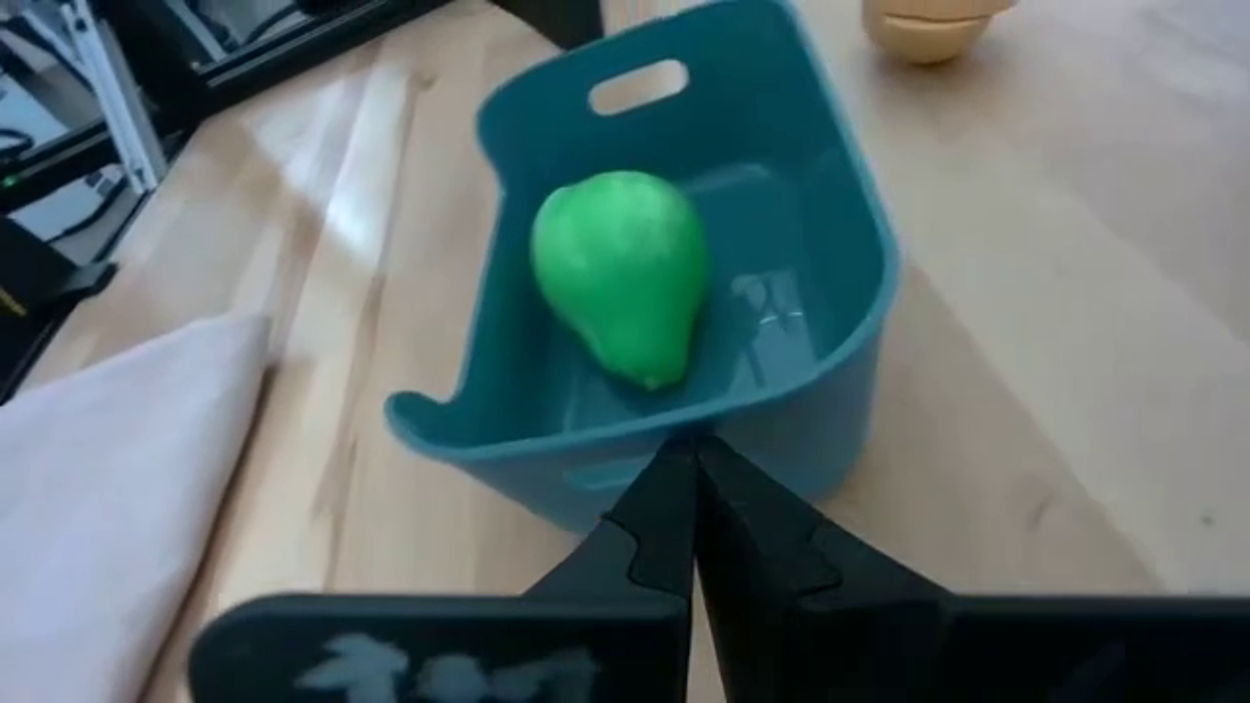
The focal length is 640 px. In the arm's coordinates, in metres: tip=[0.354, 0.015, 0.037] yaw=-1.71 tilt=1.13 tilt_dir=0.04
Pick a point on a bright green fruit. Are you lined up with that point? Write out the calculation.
Bright green fruit: at (618, 247)
Going straight down, the gripper lands at: (688, 461)
Gap right in the image: about -0.015 m
Gap up in the image: about 0.071 m
Image right, in the arm's axes = (cos(yaw), sin(yaw)) = (cos(-1.71), sin(-1.71)) = (-0.139, -0.990)
Image up, in the arm's axes = (-sin(yaw), cos(yaw)) = (0.990, -0.139)
Move = gap right * image right + gap up * image up = -0.015 * (-0.139, -0.990) + 0.071 * (0.990, -0.139) = (0.072, 0.005) m
New position = tip + move = (0.354, 0.015) + (0.072, 0.005) = (0.426, 0.020) m
Length of the move = sqrt(0.072^2 + 0.005^2) = 0.072 m
Lined up (within 0.02 m)? 0.072 >= 0.02, so no
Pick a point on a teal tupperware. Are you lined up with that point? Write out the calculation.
Teal tupperware: at (540, 389)
Going straight down, the gripper lands at: (688, 461)
Gap right in the image: about -0.053 m
Gap up in the image: about 0.058 m
Image right, in the arm's axes = (cos(yaw), sin(yaw)) = (cos(-1.71), sin(-1.71)) = (-0.139, -0.990)
Image up, in the arm's axes = (-sin(yaw), cos(yaw)) = (0.990, -0.139)
Move = gap right * image right + gap up * image up = -0.053 * (-0.139, -0.990) + 0.058 * (0.990, -0.139) = (0.065, 0.044) m
New position = tip + move = (0.354, 0.015) + (0.065, 0.044) = (0.419, 0.059) m
Length of the move = sqrt(0.065^2 + 0.044^2) = 0.078 m
Lined up (within 0.02 m)? 0.078 >= 0.02, so no
